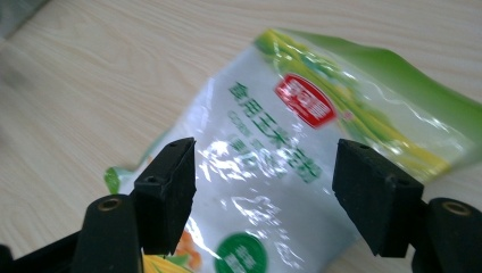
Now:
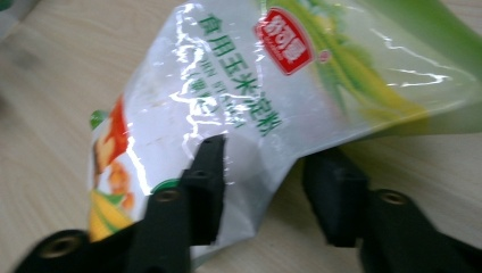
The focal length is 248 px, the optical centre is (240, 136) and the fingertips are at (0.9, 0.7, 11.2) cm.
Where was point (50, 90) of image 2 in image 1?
[39, 115]
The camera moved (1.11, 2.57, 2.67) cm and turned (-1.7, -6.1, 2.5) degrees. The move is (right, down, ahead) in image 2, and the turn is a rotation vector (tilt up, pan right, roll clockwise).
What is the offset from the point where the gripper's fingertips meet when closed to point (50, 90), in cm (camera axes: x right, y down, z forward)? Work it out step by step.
In image 1: (39, 115)
Lens distortion: small
Corrected for the turn = (39, 115) rotated by (1.7, 6.1, -2.5) degrees = (78, 117)
Shift in x = 78 − 50 = 28 px
Pixels from centre = 78 − 240 = -162 px
Depth = (focal length × move right − pixels from centre × move ahead) ÷ shift = (248 × 1.11 − (-162) × 2.67) ÷ 28 = (275.28 − (-432.54)) ÷ 28 = 707.82 ÷ 28 = 25.3 cm
Right of the camera ≈ -19.6 cm
Down from the camera ≈ -4.7 cm
Offset = (right, down, depth) − fingertips = (-19.6, -4.7, 25.3) − (0.9, 0.7, 11.2) = (-20.5, -5.4, 14.1) cm
Between the fingers? no
